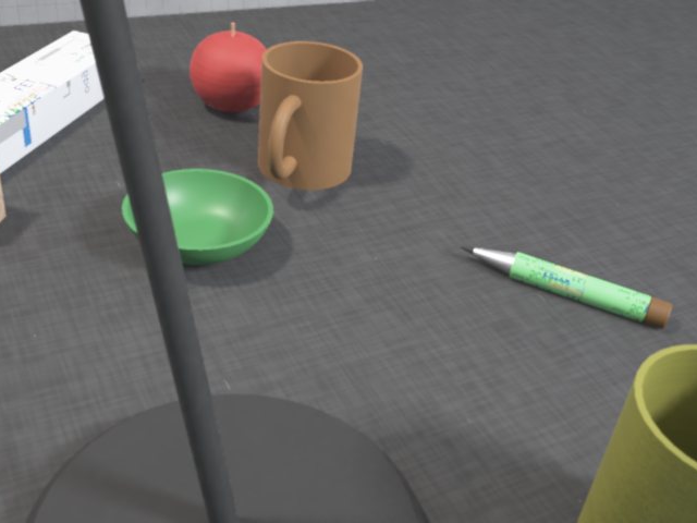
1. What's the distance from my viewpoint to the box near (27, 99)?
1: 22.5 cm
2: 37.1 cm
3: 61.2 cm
3
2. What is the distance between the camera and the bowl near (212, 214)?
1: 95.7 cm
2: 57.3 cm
2
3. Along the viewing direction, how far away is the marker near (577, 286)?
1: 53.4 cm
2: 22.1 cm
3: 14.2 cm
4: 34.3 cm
1
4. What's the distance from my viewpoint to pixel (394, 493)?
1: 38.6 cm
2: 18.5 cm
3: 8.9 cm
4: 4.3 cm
1
